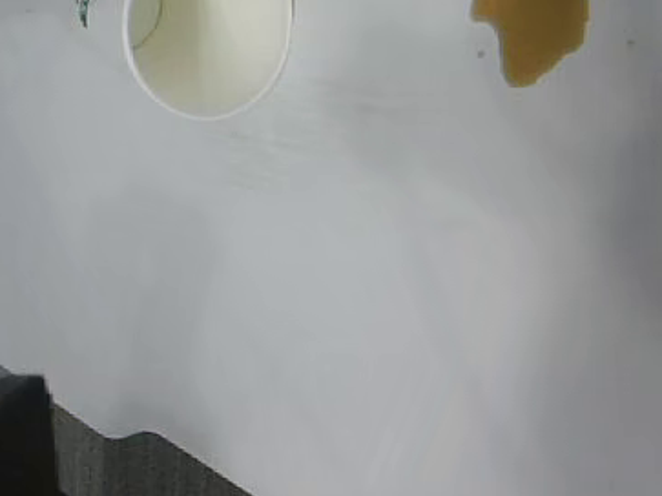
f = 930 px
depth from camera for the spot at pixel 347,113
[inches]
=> 16.3 in
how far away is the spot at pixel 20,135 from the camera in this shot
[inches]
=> 23.4 in
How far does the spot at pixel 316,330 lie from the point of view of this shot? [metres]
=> 0.435 m
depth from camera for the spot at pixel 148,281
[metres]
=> 0.516 m
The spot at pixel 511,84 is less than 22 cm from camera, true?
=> no
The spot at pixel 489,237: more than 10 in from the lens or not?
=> yes
